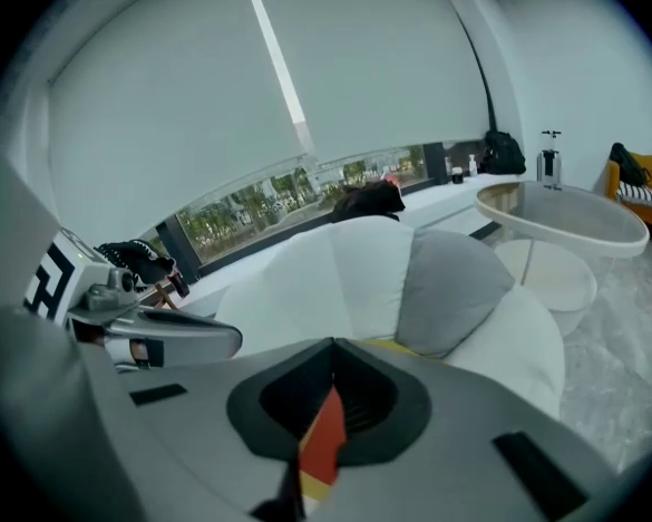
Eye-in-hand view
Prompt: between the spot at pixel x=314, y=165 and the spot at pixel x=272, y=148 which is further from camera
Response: The spot at pixel x=314, y=165.

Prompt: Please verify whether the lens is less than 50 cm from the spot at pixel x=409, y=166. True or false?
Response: False.

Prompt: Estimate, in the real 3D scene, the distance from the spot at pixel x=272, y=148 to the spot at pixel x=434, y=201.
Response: 80 cm.

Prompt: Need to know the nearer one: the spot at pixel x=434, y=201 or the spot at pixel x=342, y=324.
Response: The spot at pixel x=342, y=324.

